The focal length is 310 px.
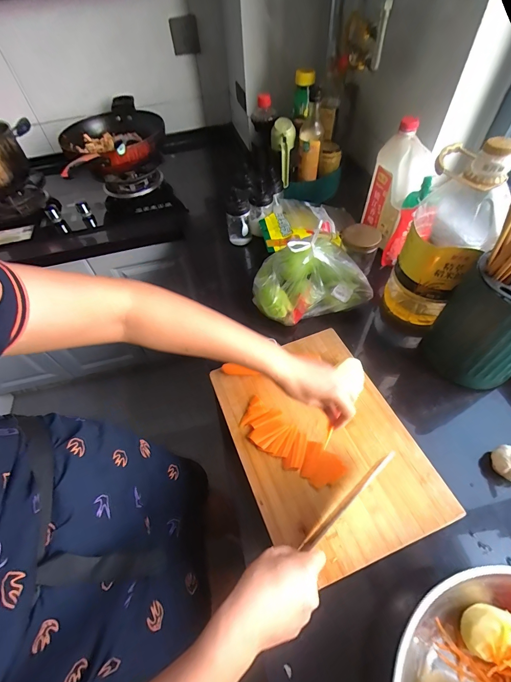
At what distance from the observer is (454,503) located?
17.80 inches

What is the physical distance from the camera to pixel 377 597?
0.464 meters

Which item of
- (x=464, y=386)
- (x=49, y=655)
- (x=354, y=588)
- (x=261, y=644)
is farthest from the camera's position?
(x=464, y=386)

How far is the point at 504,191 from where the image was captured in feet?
1.584

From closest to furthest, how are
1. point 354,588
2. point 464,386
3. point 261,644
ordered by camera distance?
point 261,644 < point 354,588 < point 464,386

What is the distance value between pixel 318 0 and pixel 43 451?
1348 mm

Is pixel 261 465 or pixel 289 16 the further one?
pixel 289 16

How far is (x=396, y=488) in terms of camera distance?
468 millimetres

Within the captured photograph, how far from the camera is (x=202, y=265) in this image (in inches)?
38.76

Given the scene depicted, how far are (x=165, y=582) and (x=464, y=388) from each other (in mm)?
609

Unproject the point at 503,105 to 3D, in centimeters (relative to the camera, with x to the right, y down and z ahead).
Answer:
(52.2, -49.5, 67.5)

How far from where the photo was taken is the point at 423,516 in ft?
1.462

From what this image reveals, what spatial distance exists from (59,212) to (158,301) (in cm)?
79.4

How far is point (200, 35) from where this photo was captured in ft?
3.562

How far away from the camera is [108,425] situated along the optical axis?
1.632ft

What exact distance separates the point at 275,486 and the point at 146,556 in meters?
0.221

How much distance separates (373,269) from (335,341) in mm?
274

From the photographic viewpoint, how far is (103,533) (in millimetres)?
376

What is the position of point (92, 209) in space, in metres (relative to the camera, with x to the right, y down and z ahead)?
(-0.468, -0.376, 0.891)

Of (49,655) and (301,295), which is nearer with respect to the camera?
(49,655)

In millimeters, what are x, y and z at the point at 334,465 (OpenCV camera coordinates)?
(123, 194, 484)

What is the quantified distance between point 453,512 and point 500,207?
18.11 inches
